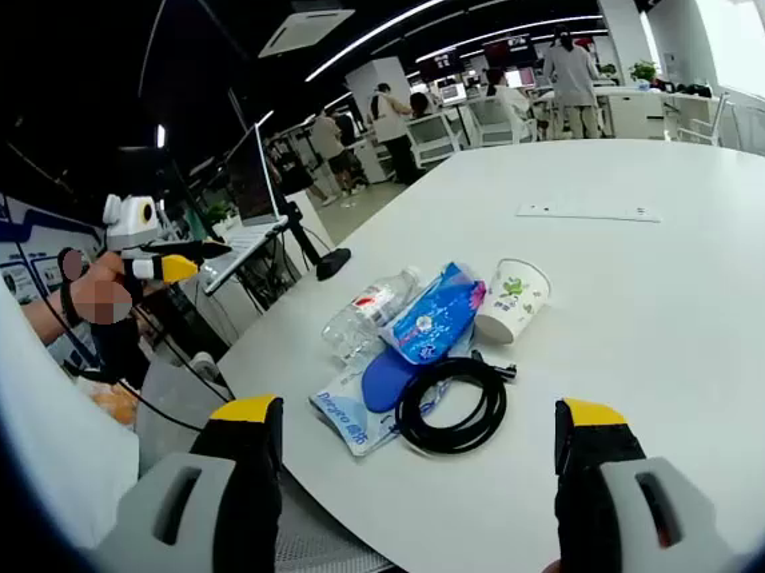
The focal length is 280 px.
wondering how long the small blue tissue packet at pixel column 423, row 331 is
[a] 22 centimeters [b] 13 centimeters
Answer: [b] 13 centimeters
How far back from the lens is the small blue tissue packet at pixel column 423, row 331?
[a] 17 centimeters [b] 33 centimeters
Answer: [b] 33 centimeters
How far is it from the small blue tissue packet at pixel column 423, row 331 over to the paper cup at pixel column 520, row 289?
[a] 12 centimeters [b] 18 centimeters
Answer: [a] 12 centimeters
